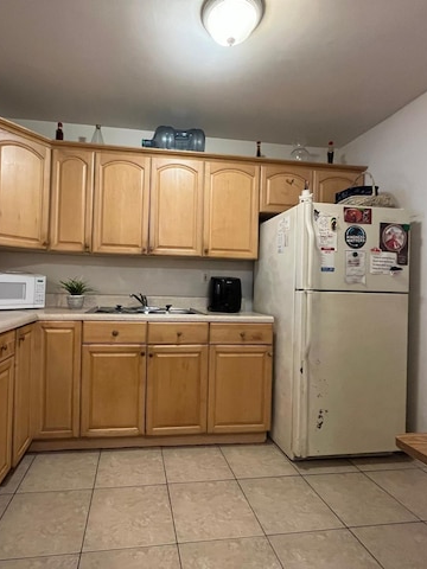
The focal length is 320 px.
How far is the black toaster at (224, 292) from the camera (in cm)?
253.1
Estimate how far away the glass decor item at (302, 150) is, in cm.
276.2
